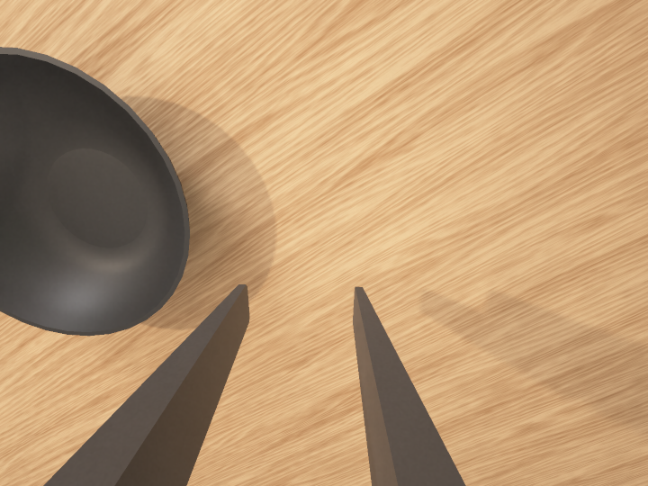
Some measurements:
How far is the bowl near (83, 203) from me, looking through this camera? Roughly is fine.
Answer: Around 0.21 metres.
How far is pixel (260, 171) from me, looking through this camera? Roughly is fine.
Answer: Around 0.20 metres.
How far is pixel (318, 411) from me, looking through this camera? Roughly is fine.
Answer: Around 0.27 metres.
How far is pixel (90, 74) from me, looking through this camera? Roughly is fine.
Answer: Around 0.19 metres.
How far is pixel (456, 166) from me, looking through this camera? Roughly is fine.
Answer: Around 0.20 metres.
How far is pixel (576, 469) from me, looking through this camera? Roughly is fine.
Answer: Around 0.28 metres.
